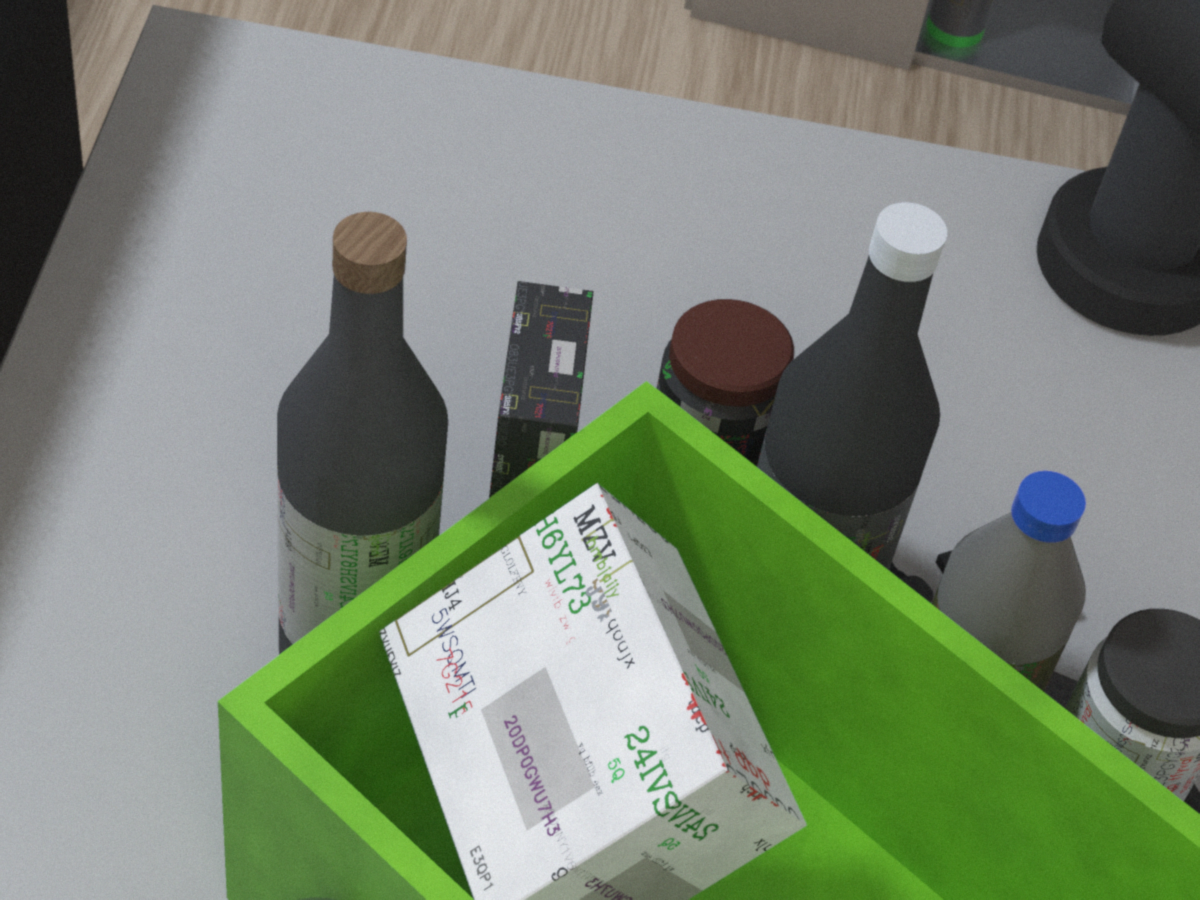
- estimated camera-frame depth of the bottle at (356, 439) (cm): 97.1
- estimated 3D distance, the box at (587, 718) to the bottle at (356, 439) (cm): 17.0
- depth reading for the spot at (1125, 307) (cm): 132.8
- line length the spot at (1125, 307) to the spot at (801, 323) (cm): 19.1
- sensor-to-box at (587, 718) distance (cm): 88.9
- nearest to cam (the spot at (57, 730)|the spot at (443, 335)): spot at (57, 730)
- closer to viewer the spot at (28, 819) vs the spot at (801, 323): spot at (28, 819)
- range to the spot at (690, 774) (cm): 85.5
